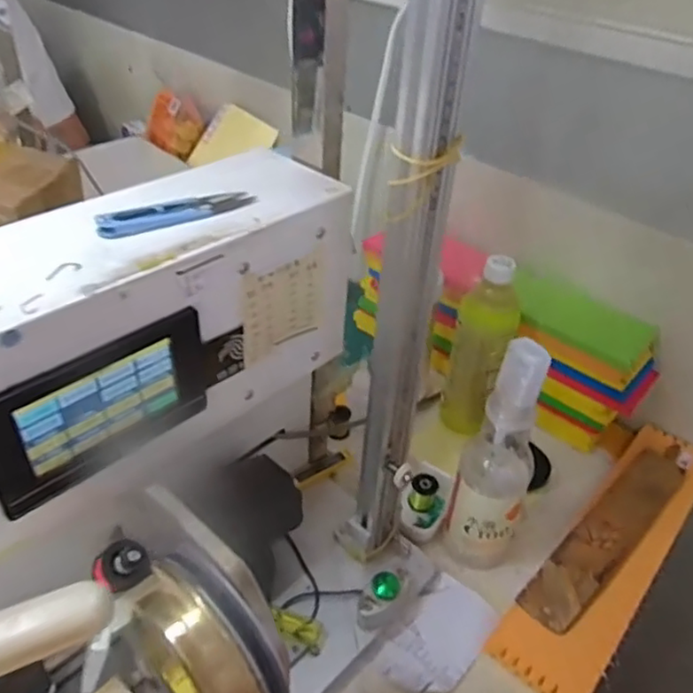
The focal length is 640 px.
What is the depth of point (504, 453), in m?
0.526
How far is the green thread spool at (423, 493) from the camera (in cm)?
64.4
